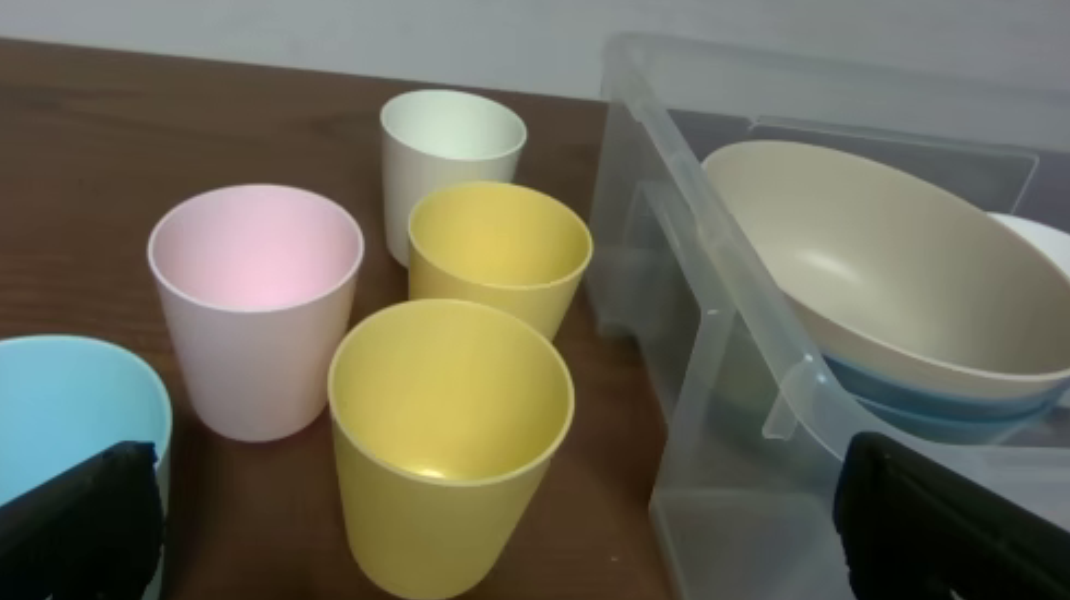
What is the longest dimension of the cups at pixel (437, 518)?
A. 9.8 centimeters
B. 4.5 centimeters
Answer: A
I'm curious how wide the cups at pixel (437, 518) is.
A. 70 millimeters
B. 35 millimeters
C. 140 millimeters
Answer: A
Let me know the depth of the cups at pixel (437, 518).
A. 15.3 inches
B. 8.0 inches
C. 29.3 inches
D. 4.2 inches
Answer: B
